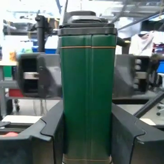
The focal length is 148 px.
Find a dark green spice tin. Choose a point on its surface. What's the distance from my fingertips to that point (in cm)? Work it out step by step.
Where the fingertips would meet: at (83, 109), depth ≈ 11.0 cm
Dark green spice tin: at (87, 82), depth ≈ 7.9 cm
Ahead = object depth - fingertip depth = 7.9 - 11.0 = -3.1 cm
Right of the fingertips ≈ -0.1 cm
Down from the fingertips ≈ -2.0 cm
Total distance = sqrt(ahead^2 + right^2 + down^2) = sqrt((-3.1)^2 + (-0.1)^2 + (-2.0)^2) = 3.7 cm
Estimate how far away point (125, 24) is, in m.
4.574
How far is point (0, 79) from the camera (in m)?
2.250
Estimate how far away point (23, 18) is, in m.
4.210
